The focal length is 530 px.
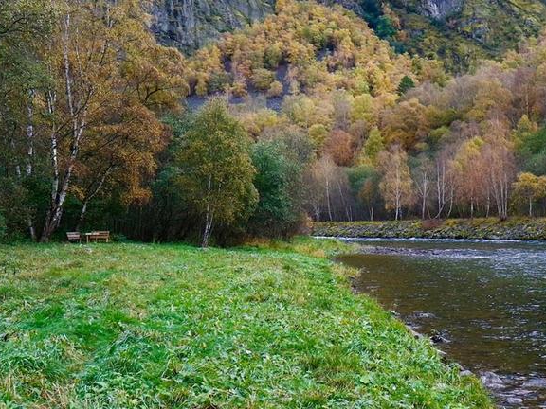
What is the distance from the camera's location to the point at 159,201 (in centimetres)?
4216

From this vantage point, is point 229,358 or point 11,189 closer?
point 229,358

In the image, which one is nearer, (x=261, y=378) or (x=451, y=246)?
(x=261, y=378)

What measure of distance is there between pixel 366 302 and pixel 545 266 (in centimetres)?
1764

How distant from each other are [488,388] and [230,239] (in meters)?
34.7

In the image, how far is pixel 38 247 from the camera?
1100 inches

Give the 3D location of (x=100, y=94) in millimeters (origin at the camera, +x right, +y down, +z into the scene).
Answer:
(-10161, -6614, 33622)

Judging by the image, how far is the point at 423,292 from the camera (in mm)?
20791

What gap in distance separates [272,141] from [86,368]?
43.1m

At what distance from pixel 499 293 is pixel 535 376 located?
10285 millimetres

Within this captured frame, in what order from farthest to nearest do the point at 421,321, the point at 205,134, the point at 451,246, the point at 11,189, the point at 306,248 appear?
the point at 451,246 > the point at 306,248 > the point at 205,134 > the point at 11,189 > the point at 421,321

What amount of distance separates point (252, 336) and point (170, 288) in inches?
235

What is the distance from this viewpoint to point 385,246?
179ft

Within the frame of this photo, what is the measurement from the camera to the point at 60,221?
39178mm

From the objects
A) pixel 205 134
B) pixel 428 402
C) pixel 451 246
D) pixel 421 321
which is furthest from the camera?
pixel 451 246

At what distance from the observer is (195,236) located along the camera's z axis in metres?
43.0

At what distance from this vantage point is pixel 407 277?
2574 cm

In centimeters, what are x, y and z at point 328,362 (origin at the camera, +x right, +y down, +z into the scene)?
(92, 258, 858)

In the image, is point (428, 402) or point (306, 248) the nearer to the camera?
point (428, 402)

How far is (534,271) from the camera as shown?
26.0 m

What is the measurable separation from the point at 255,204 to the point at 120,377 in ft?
110

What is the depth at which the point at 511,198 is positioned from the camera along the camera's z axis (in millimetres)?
71288

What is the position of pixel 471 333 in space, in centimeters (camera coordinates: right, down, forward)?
(521, 342, 1329)
